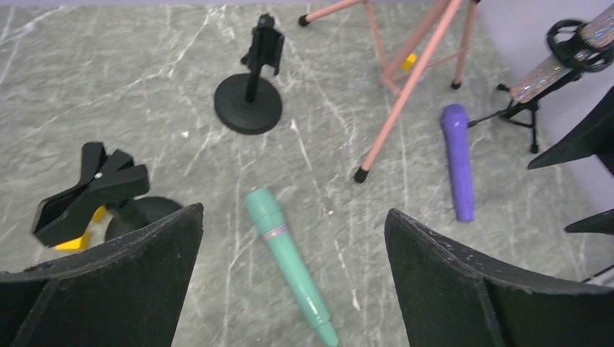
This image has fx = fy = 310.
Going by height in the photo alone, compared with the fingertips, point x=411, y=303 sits lower.
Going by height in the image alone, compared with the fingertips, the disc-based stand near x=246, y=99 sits higher.
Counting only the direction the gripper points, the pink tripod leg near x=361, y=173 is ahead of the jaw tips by 0.251 meters.
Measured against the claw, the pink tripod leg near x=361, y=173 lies right.
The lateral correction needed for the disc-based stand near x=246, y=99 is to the left.
